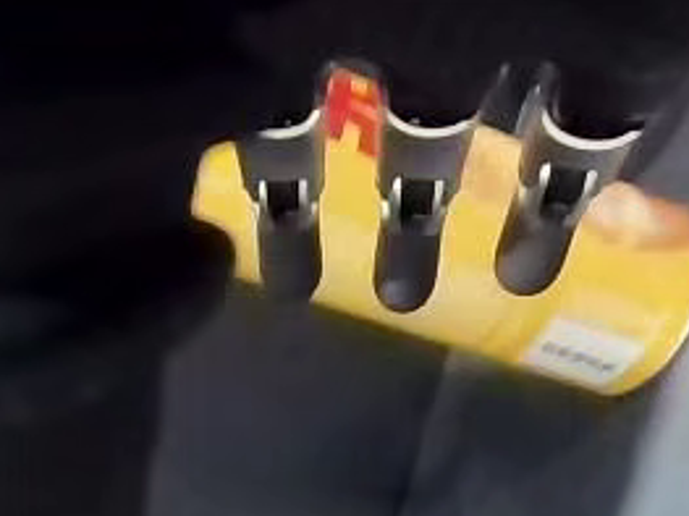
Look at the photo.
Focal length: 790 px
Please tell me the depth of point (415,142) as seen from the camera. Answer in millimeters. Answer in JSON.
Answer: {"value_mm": 138}
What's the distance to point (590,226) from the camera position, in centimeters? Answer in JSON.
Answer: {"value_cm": 22.3}
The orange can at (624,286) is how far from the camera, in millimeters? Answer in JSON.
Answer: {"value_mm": 224}
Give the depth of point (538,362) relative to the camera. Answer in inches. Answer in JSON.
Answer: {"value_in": 9.2}
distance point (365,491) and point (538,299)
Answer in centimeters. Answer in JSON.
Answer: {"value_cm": 19.2}
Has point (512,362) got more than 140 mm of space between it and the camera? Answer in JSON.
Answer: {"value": true}
